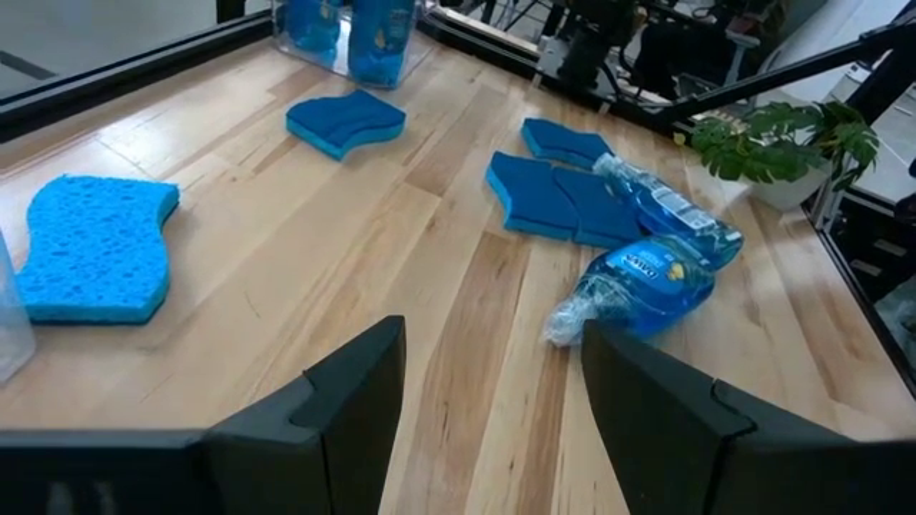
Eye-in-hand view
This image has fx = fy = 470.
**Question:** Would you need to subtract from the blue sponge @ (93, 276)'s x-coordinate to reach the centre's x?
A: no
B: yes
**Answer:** A: no

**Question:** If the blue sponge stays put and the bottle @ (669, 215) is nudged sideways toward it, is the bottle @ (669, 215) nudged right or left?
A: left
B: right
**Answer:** A: left

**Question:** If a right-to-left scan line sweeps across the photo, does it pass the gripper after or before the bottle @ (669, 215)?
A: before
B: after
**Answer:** B: after

